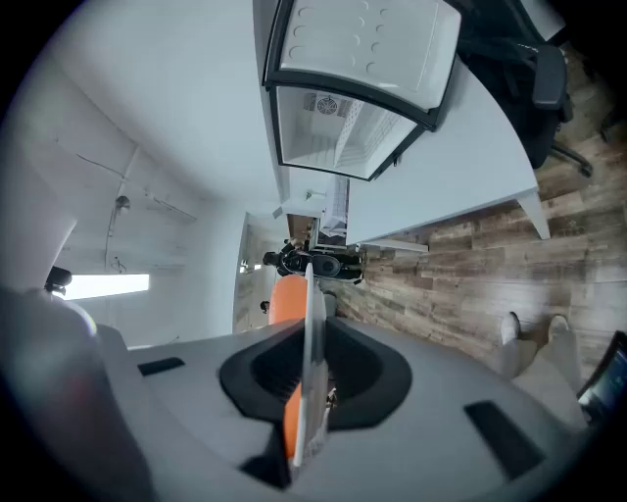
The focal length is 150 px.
### Pixel column 235, row 175 or pixel column 388, row 219, which one's closer?
Pixel column 388, row 219.

### Work out how far pixel column 362, row 175 is from the camera's viewpoint. A rough figure will do.
0.7 m.

### What depth would a depth sensor at the camera report for pixel column 265, row 122? A rough figure will do.
0.9 m.

